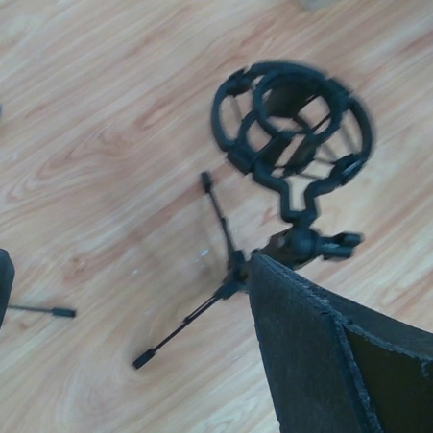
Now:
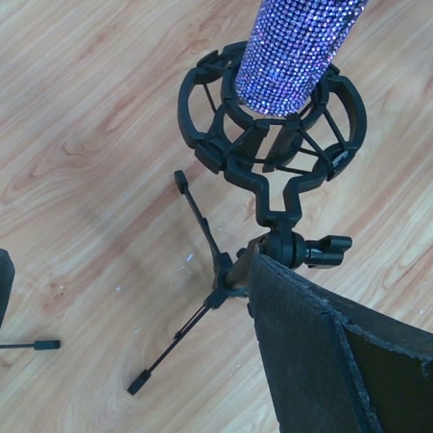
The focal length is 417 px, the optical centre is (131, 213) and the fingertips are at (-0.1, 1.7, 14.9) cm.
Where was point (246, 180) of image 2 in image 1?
[271, 182]
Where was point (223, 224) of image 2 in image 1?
[239, 226]
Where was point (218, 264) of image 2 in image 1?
[232, 260]
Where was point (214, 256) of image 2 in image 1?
[229, 253]
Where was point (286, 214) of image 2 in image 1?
[306, 213]
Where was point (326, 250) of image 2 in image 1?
[342, 243]
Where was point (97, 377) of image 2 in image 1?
[105, 350]
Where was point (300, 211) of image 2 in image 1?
[317, 212]
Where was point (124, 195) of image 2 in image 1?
[151, 187]
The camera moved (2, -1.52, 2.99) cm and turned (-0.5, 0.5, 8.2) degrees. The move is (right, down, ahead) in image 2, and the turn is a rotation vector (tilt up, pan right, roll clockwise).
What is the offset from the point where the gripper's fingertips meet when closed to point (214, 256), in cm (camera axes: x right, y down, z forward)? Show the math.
Same point in image 1: (229, 253)
Lens distortion: small
With the camera's turn undone = (229, 253) rotated by (0.5, -0.5, -8.2) degrees = (230, 235)
Shift in y = 235 - 256 = -21 px
Pixels from centre = 235 - 213 = 22 px
Depth = (focal length × move down - pixels from centre × move ahead) / shift = (417 × (-1.52) - 22 × 2.99) / (-21) = (-633.84 - 65.78) / (-21) = -699.62 / (-21) = 33.3 cm
Right of the camera = (x - centre x) × depth / focal length = (214 - 131) × 33.3 / 417 = 6.6 cm
Down from the camera = (y - centre y) × depth / focal length = (256 - 213) × 33.3 / 417 = 3.4 cm
Offset = (right, down, depth) - fingertips = (6.6, 3.4, 33.3) - (-0.1, 1.7, 14.9) = (6.7, 1.7, 18.4) cm
Would closing now pinch that exact spot? no
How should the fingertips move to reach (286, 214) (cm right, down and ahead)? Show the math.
Same point in image 1: (306, 213)
Lens distortion: small
With the camera's turn undone = (306, 213) rotated by (0.5, -0.5, -8.2) degrees = (300, 185)
Shift in y = 185 - 214 = -29 px
Pixels from centre = 185 - 213 = -28 px
Depth = (focal length × move down - pixels from centre × move ahead) / shift = (417 × (-1.52) - (-28) × 2.99) / (-29) = (-633.84 - (-83.72)) / (-29) = -550.12 / (-29) = 19.0 cm
Right of the camera = (x - centre x) × depth / focal length = (286 - 131) × 19.0 / 417 = 7.1 cm
Down from the camera = (y - centre y) × depth / focal length = (214 - 213) × 19.0 / 417 = 0.0 cm
Offset = (right, down, depth) - fingertips = (7.1, 0.0, 19.0) - (-0.1, 1.7, 14.9) = (7.2, -1.7, 4.1) cm
Would closing now pinch that exact spot? no
